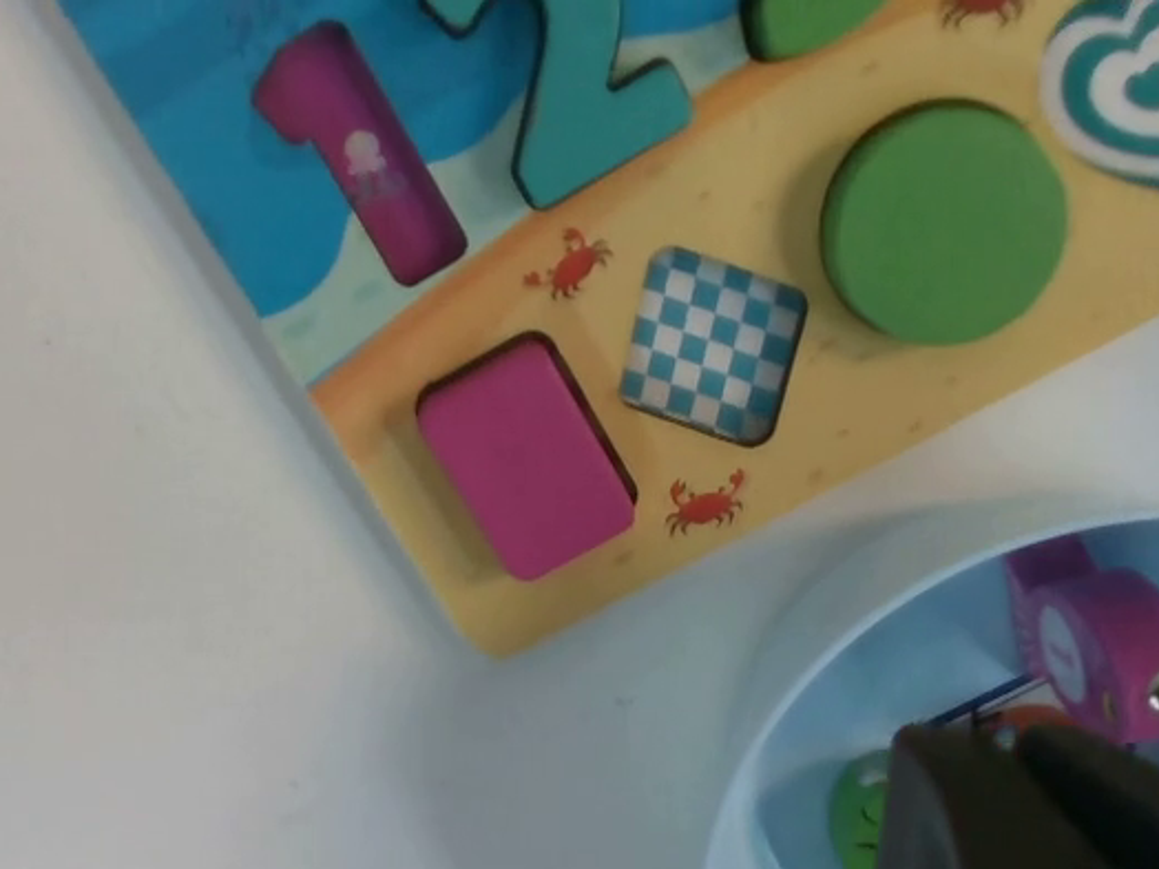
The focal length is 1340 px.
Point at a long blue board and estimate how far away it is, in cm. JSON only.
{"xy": [755, 244], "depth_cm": 19.8}
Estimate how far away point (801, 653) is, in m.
0.190
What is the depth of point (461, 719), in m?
0.227
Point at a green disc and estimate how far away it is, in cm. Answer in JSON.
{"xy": [945, 215], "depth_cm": 19.0}
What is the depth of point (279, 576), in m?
0.220
